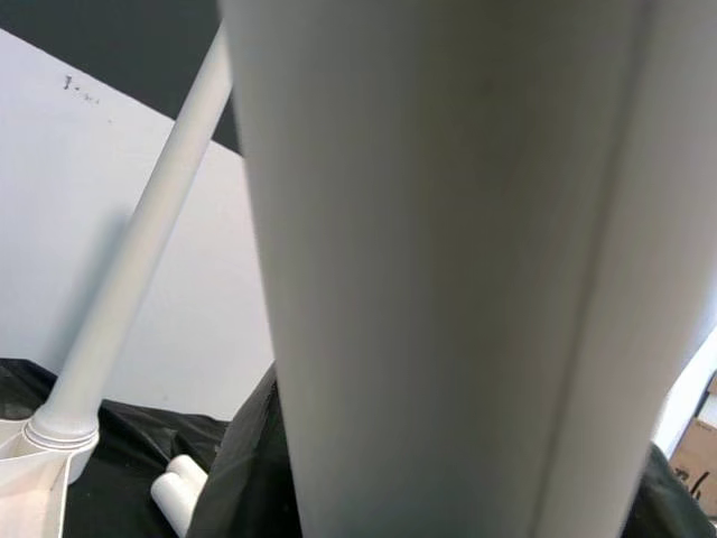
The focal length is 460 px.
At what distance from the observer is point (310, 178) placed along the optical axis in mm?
54

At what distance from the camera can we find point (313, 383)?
62mm

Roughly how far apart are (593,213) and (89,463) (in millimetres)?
552

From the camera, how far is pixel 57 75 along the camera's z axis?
454 millimetres

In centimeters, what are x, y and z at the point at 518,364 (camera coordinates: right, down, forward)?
(1.8, 1.1, 5.3)

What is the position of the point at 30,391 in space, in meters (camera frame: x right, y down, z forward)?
(-0.376, 0.137, 0.507)

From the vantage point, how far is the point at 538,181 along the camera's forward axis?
4.7 cm

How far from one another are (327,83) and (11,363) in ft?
2.006

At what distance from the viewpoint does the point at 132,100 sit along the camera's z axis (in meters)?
0.503

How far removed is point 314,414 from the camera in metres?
0.063

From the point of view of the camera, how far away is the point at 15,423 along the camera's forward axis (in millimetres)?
413

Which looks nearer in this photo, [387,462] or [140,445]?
[387,462]

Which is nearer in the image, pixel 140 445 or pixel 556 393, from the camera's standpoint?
pixel 556 393

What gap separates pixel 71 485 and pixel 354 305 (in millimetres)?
492

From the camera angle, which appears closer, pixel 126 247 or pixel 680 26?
pixel 680 26

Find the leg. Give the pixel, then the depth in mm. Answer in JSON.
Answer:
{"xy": [448, 280], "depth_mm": 51}

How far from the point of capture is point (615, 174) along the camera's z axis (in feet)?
0.153
